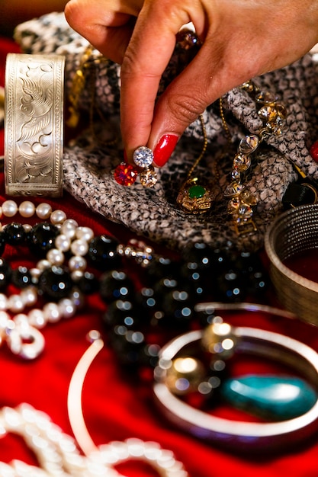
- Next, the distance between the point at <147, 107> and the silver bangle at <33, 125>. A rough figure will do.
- 2 inches.
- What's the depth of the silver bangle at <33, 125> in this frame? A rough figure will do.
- 15 inches.
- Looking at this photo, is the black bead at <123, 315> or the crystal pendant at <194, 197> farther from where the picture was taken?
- The crystal pendant.
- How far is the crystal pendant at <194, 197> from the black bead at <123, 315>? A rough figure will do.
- 3 inches.
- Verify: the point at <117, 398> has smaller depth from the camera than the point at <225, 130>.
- Yes.
